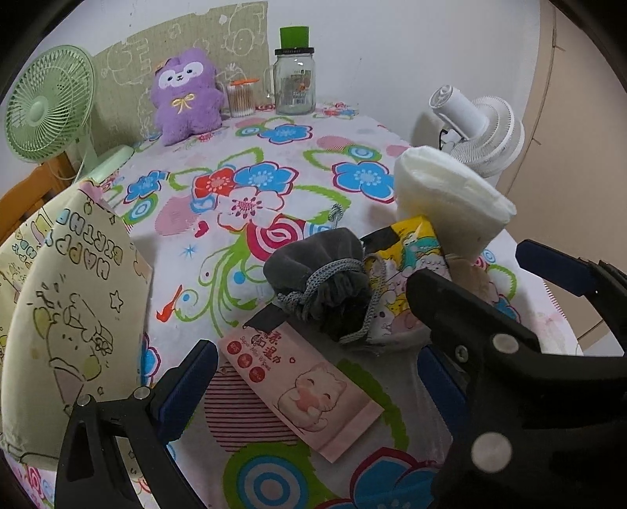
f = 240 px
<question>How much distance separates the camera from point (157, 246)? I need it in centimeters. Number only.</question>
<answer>18.3</answer>
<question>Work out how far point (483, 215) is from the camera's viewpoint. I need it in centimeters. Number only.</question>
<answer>10.1</answer>
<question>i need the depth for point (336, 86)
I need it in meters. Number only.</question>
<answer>0.473</answer>
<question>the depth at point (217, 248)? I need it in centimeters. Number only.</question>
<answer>17.9</answer>
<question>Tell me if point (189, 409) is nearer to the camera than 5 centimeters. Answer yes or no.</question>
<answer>No</answer>
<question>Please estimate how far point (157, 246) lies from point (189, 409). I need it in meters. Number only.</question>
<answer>0.161</answer>
